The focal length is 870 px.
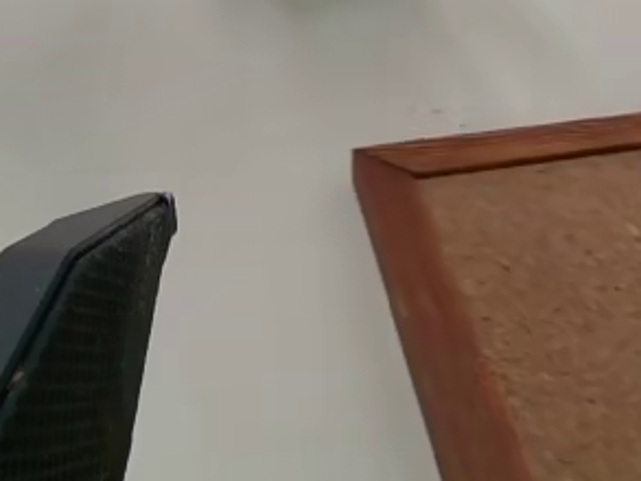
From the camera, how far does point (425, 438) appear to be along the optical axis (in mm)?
230

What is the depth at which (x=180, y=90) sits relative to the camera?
355mm

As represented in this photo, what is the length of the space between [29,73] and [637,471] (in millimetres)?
288

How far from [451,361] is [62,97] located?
21.0 cm

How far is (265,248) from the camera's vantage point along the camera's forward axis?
0.934 ft

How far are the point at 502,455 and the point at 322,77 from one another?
19.5 centimetres

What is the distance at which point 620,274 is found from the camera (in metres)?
0.251

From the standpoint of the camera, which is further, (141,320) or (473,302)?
(473,302)

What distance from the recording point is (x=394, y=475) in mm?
224

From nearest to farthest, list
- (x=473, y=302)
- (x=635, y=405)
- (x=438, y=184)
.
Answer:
(x=635, y=405)
(x=473, y=302)
(x=438, y=184)

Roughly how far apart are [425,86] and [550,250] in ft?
0.382

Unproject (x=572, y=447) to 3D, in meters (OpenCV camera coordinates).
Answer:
(0.061, 0.050, 0.212)

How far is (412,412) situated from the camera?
23.7cm

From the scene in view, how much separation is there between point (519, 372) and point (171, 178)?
148 mm

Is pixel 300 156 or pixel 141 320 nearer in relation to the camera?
pixel 141 320

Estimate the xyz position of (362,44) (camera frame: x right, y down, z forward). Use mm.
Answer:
(19, -87, 376)

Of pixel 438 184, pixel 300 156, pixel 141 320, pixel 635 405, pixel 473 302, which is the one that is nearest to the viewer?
pixel 141 320

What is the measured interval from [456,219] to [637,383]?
0.248 feet

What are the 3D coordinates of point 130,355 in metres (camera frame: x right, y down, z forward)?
(-0.019, 0.011, 0.091)

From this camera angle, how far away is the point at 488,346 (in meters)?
0.234

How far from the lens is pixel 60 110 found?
1.147 ft

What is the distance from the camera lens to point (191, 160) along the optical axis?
322 millimetres
